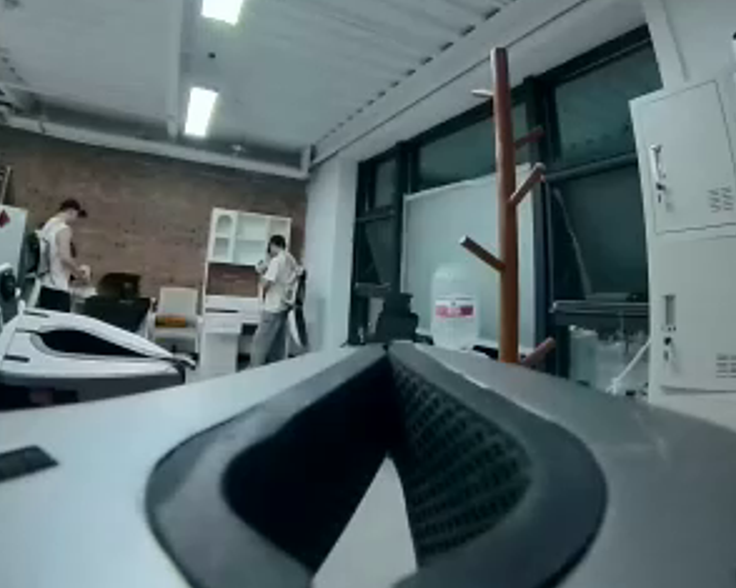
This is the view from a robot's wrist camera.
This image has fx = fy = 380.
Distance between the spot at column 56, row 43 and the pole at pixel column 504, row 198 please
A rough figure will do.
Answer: roughly 3.8m
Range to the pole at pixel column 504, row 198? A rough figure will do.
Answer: roughly 0.6m
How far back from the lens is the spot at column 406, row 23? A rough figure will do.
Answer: roughly 2.0m
